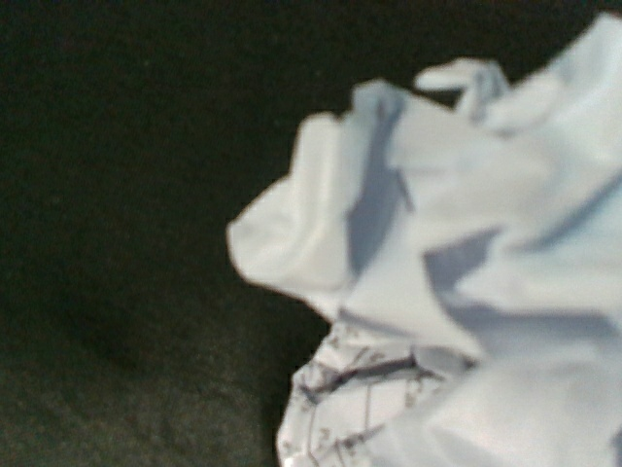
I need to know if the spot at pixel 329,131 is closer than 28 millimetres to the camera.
no
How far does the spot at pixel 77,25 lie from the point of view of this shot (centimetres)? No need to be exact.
About 10 centimetres from the camera.
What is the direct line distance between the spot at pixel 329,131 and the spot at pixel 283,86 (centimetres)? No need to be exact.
Roughly 6 centimetres.
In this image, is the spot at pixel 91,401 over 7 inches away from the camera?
no
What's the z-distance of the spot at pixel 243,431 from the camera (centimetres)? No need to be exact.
Somewhere near 10 centimetres.
